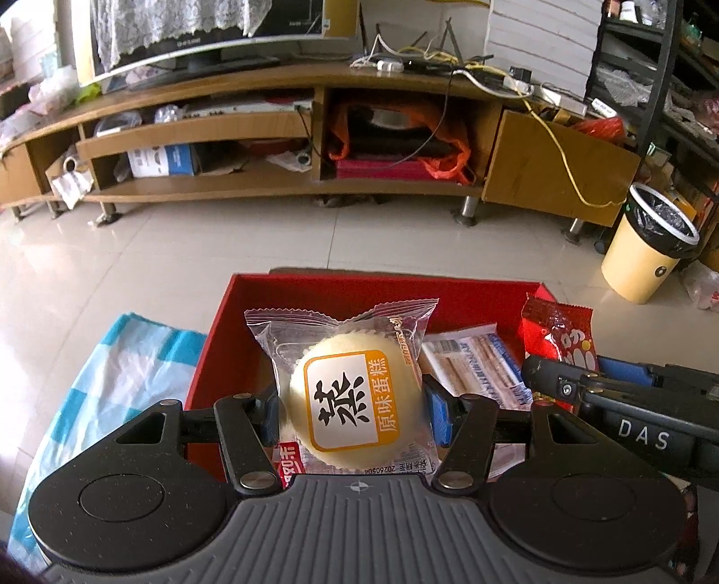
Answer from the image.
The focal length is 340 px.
Question: Width of the round bun please. Measure in millimeters. Tell me briefly.
Answer: The real width of the round bun is roughly 48 mm.

Question: Depth reading at the round bun (millimeters)? Tell me briefly.
Answer: The estimated depth of the round bun from the camera is 118 mm.

Question: What's the depth to the red box seen at (233, 364) (millimeters)? Tell me briefly.
Answer: The z-distance from the camera to the red box seen at (233, 364) is 231 mm.

